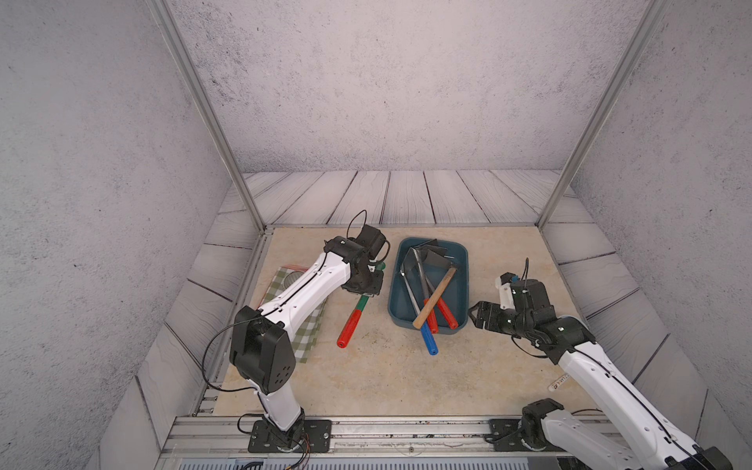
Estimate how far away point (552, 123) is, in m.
0.946
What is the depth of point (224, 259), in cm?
101.8
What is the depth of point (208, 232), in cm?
91.9
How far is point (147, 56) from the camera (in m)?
0.683
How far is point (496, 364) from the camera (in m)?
0.870
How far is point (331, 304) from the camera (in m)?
1.001
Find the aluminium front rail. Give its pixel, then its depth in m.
(427, 442), 0.740 m
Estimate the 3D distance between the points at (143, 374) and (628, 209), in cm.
129.5
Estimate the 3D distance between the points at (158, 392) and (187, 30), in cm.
90.4
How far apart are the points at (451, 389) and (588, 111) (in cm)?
93.1
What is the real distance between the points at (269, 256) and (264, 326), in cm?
70.3
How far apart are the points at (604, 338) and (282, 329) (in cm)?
97.2
